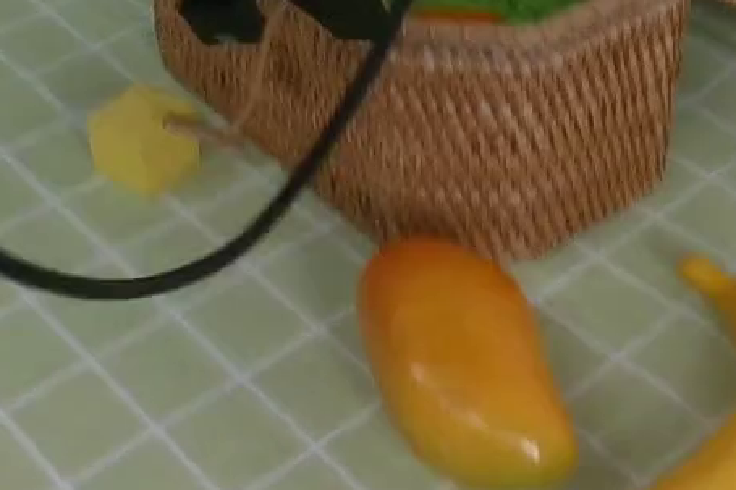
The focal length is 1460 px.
1. As a diptych made by cutting this image in two, which panel omits the part of the basket @ (507, 136), left or right?
Left.
2. To tow the basket @ (507, 136) toward the nearer side edge of the picture, do you pull it right?
Yes.
3. Pulling the yellow foam cube @ (146, 156) to centre it in the picture: is the trailing edge its left or right side?
Left.
